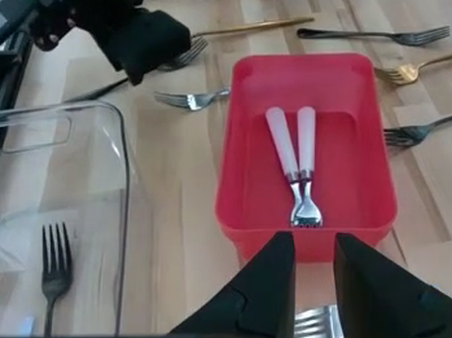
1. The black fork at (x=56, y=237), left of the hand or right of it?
Left
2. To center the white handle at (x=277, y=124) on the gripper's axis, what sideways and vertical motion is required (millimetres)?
10 millimetres to the left / 38 millimetres down
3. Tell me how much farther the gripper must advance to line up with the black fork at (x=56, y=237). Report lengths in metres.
0.220 metres
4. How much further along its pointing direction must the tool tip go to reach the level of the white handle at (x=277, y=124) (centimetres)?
30.7 centimetres
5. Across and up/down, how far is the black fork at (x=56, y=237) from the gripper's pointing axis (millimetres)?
199 millimetres to the left / 116 millimetres down
